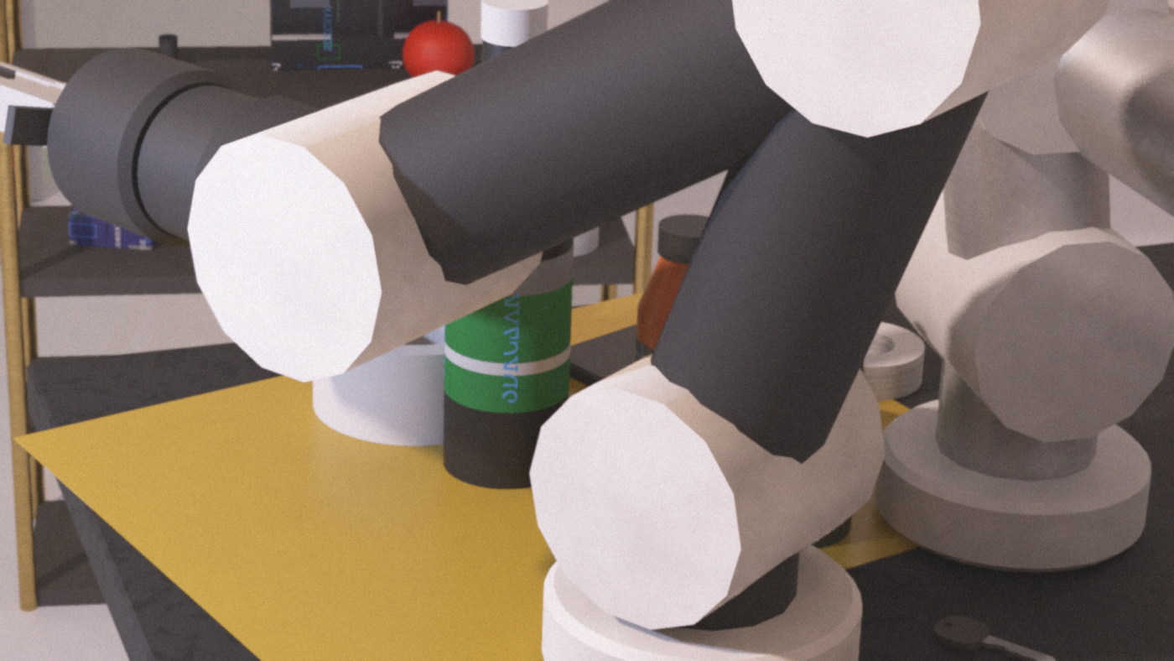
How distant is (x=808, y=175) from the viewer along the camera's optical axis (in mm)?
1007

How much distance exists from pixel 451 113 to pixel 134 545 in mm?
295

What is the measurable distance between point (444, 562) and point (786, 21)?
364 millimetres

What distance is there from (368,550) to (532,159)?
270 mm

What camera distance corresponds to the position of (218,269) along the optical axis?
111.0cm

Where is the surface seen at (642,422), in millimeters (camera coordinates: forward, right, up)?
(1068, 22, -36)

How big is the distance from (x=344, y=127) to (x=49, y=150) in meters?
0.194

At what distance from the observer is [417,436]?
1344 mm

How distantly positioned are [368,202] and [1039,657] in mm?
351

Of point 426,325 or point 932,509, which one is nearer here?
point 426,325

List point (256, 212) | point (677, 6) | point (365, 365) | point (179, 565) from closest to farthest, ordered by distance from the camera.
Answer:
point (677, 6)
point (256, 212)
point (179, 565)
point (365, 365)

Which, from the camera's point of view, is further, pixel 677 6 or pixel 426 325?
pixel 426 325

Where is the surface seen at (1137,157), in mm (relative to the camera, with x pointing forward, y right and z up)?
(1147, 230, 72)

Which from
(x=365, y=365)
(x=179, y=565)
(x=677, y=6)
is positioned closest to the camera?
(x=677, y=6)

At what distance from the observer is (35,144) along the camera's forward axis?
1218 millimetres

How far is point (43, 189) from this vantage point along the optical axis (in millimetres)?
3658

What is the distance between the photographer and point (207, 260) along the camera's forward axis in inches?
43.77

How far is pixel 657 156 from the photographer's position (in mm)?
1028

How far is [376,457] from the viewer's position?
4.371 feet

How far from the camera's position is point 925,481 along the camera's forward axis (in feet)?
4.098

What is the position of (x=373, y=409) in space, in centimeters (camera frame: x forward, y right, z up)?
(134.2, -10.4, -3.9)

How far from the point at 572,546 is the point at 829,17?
263mm
